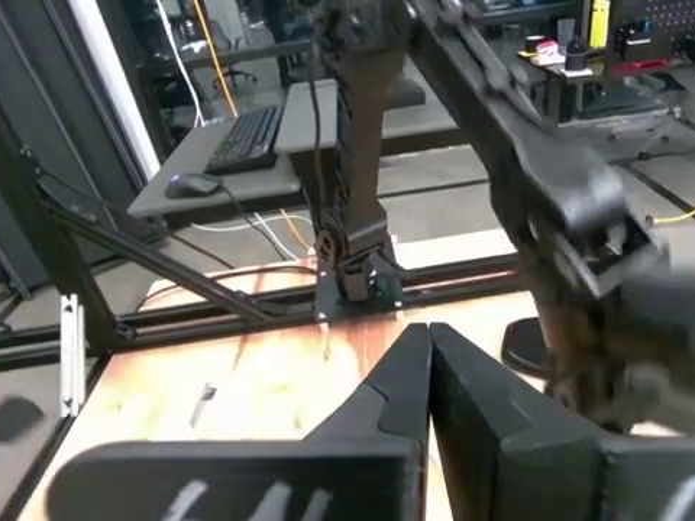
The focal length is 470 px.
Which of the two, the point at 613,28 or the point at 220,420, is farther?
the point at 613,28

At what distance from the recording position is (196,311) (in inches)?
28.20

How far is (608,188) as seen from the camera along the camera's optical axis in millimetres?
284

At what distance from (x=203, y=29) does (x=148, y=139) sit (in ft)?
2.714

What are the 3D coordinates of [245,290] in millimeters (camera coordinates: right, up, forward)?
(-162, -48, 778)

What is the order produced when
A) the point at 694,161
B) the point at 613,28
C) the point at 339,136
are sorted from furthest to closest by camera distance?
the point at 694,161 > the point at 613,28 > the point at 339,136

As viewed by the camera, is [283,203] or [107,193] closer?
[283,203]

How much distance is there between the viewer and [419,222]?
8.486 feet

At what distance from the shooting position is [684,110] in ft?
8.871

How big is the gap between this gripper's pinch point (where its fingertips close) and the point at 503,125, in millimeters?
245

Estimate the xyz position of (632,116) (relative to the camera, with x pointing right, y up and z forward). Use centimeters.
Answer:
(198.8, 100.8, 310.9)

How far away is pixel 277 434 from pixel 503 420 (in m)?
0.501

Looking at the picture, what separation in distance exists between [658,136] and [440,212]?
161.0 cm

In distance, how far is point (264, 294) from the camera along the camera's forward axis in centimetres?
71.8

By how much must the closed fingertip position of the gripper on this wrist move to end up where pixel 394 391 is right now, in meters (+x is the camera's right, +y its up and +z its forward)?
(-0.013, -0.001, -0.038)

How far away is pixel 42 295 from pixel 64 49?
4.514 feet

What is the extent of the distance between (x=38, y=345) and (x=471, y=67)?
722 mm

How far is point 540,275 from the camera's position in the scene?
12.00 inches

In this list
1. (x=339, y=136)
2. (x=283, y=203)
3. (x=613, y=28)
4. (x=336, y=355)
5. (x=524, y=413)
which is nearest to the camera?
(x=524, y=413)

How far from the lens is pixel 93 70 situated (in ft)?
9.557

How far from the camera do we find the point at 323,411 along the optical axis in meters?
0.539

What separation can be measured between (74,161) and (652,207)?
319.4 centimetres

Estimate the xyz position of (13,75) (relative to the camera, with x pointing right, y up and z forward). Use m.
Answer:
(-1.668, 0.927, 2.506)

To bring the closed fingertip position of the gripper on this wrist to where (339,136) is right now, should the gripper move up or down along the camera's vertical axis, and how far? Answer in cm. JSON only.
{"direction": "up", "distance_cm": 15.0}

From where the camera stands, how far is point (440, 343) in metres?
0.089

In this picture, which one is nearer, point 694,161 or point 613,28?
point 613,28

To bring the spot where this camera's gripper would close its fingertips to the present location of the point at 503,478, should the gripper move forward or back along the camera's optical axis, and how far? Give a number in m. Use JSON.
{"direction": "back", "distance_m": 0.052}
